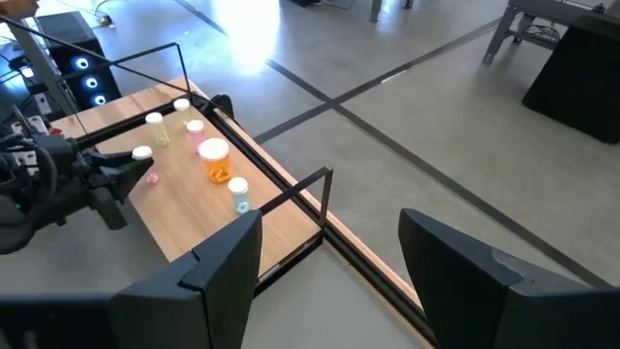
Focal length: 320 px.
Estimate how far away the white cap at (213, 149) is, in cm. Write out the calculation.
Physical span ≈ 4.5 cm
Edges: (199, 149), (229, 149)
Apparent span = 229 - 199 = 30 px
Depth = focal length · physical span / apparent span = 320 · 4.5 / 30 = 48.0 cm
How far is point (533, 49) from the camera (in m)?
2.774
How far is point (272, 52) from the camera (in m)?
2.636
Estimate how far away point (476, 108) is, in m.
2.195
